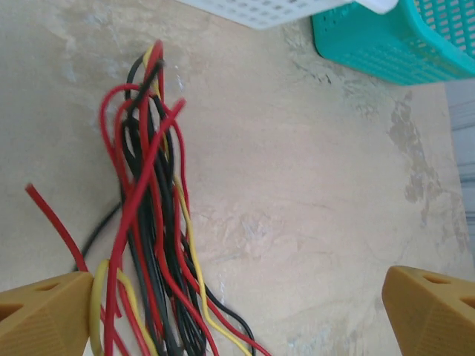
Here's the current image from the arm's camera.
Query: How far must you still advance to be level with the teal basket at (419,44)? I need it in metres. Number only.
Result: 0.186
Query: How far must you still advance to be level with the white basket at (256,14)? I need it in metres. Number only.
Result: 0.183
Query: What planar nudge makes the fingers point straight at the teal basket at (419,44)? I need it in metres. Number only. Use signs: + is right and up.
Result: 0.147, 0.066
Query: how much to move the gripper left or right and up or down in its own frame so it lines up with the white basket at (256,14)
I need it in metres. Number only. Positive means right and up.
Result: 0.015, 0.087
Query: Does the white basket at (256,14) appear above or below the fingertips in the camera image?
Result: above
